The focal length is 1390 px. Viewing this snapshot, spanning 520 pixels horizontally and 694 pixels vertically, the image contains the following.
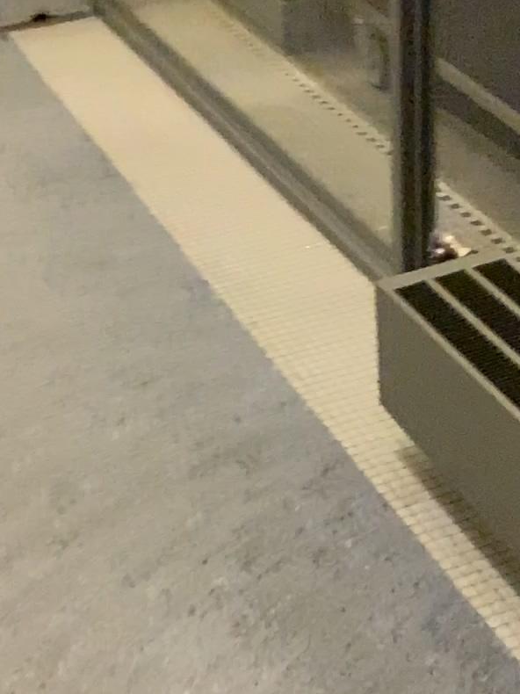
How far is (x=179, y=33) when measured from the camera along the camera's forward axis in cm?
382

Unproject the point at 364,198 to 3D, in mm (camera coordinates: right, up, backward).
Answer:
(208, 294, -2814)

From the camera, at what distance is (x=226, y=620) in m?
1.82

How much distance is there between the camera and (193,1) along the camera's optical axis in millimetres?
4072

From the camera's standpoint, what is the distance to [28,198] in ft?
9.79

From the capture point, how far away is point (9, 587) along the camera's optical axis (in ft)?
6.27

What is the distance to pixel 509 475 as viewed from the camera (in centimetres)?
169

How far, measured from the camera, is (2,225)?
288 cm

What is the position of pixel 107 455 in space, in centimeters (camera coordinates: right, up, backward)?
(-24, -17, -216)

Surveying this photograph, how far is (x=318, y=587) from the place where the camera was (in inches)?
73.1

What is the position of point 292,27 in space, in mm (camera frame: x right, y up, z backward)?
(82, 820, -3664)

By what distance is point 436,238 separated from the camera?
258 cm
